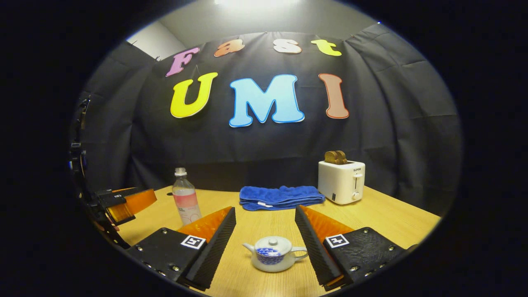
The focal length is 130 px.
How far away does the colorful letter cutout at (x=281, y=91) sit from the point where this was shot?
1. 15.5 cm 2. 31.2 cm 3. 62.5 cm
3
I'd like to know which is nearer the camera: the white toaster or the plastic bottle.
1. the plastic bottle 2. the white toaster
1
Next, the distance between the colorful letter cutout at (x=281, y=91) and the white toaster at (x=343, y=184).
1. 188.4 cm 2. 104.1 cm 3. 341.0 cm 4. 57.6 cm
4
